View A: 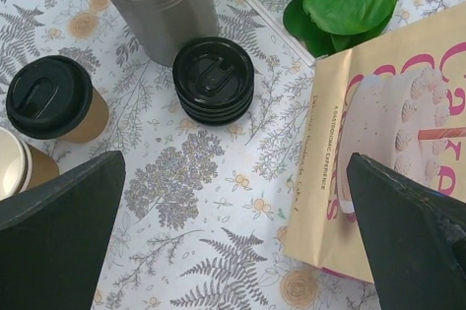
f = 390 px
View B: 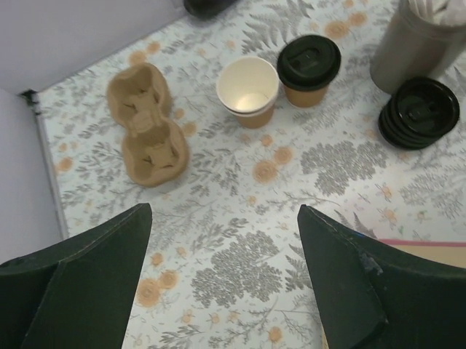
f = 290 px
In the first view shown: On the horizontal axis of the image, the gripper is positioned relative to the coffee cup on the right.
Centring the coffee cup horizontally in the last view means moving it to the left.
